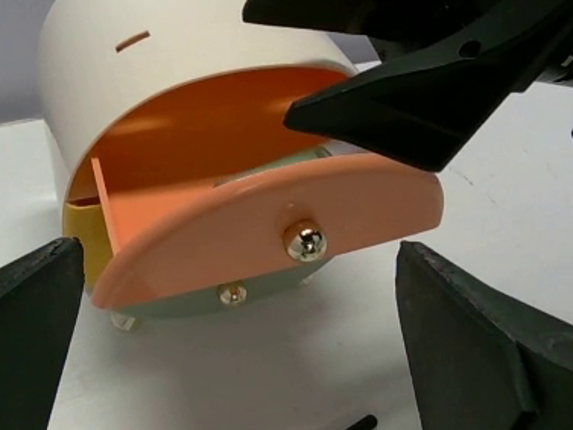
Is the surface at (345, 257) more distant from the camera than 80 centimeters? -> no
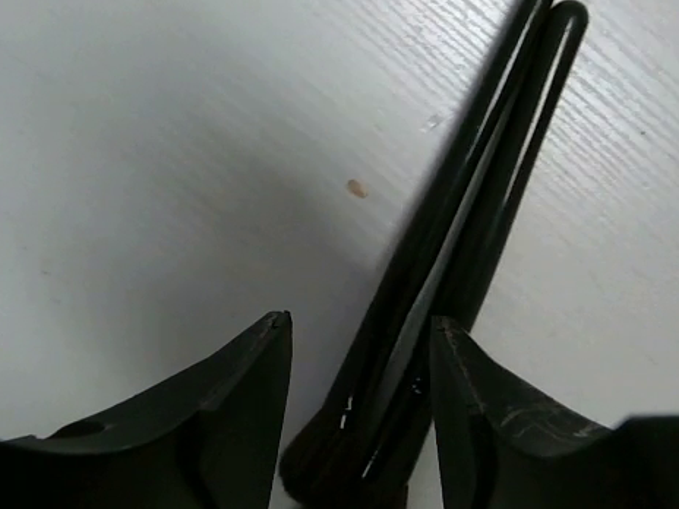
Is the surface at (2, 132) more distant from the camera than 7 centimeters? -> yes
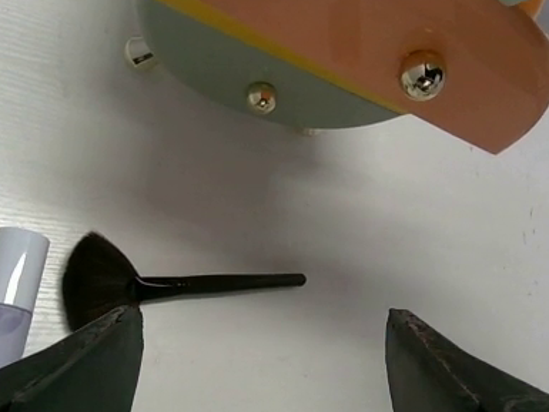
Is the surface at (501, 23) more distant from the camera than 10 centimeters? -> yes
